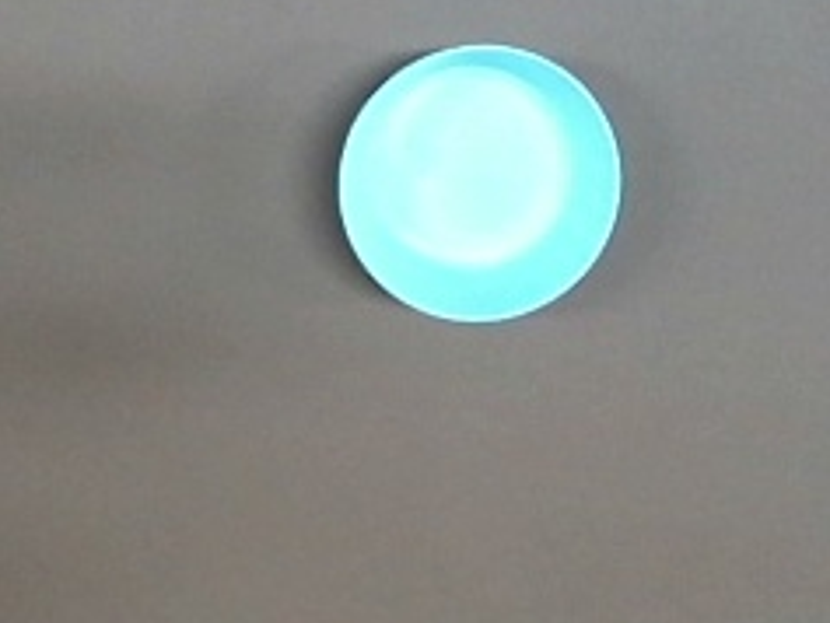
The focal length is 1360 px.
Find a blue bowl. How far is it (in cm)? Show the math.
Pixel: (481, 148)
Edges: (341, 183), (618, 183)
Apparent size = 618 - 341 = 277 px
Real size: about 12.0 cm
Distance = focal length * real size / apparent size = 1360 * 12.0 / 277 = 58.9 cm
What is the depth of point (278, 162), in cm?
61.8
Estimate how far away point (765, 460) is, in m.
0.643
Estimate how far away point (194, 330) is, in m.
0.636
